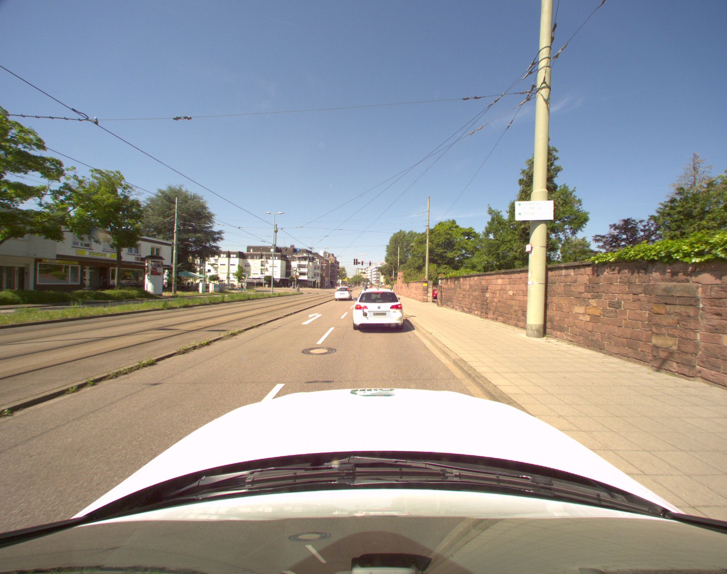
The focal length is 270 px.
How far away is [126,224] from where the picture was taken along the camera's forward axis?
2174cm

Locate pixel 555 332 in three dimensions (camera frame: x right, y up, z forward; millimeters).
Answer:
(4910, -1226, 7155)

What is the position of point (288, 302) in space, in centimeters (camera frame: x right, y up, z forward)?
(-711, -151, 2409)

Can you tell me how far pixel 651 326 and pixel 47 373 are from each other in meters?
10.3

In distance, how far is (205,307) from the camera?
1730 centimetres

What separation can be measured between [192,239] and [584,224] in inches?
2475

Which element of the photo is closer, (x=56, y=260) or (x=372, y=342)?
(x=372, y=342)

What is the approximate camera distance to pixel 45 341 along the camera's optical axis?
22.9 ft

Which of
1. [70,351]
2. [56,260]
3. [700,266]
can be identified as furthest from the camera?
[56,260]

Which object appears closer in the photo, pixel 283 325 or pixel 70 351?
pixel 70 351

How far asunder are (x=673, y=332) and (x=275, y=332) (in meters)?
9.50

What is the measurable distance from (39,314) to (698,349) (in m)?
18.0

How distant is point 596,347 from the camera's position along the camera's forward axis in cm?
586

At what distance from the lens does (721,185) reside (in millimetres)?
9163

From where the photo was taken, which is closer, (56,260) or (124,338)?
(124,338)

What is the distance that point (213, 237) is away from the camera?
5345 centimetres

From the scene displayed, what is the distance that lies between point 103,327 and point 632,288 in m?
14.7

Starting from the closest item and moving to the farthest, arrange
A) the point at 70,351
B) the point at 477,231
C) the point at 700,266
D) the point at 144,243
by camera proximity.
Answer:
the point at 700,266
the point at 70,351
the point at 144,243
the point at 477,231

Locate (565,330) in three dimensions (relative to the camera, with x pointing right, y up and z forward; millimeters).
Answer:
(4898, -1114, 6785)

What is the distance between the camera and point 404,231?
61.8m

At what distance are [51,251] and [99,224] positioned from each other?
630 cm

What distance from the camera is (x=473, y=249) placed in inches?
1909

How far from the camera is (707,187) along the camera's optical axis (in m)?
9.39
